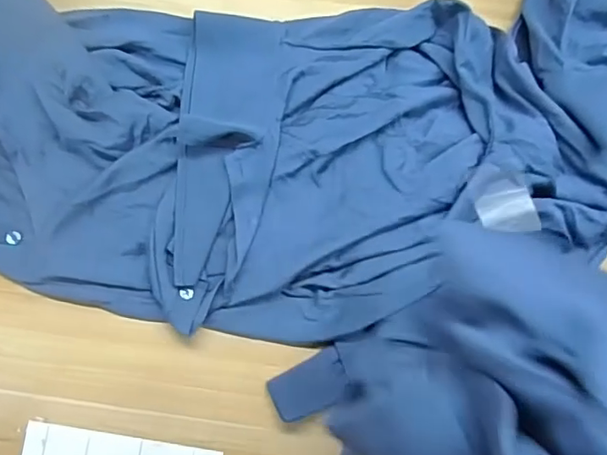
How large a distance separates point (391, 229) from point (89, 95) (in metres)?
0.314

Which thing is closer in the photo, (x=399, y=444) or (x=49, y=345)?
(x=399, y=444)

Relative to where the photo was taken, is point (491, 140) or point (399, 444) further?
point (491, 140)

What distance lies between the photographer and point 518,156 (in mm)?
497

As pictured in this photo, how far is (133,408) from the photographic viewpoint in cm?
50.3

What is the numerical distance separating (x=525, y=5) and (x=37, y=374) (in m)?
0.606

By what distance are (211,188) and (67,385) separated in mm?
240

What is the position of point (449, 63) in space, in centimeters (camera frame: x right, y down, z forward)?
(13.8, -15.8, 53.7)

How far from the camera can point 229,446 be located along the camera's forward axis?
50.9 cm

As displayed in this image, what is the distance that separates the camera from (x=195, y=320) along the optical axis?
49.4 centimetres

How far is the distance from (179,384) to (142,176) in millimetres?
203

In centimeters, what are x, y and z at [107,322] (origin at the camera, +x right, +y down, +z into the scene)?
(-19.3, 9.3, 51.0)

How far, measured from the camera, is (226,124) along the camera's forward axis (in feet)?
1.599

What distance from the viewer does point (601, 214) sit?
0.515 metres

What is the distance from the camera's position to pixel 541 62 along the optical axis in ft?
1.762

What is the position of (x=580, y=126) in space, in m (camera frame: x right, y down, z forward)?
(0.246, -0.090, 0.508)

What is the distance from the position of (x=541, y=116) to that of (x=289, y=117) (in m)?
0.233

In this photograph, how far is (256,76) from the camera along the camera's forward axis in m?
0.523

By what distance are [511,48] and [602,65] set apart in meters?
0.080

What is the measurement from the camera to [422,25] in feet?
1.741

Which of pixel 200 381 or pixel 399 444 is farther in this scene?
pixel 200 381
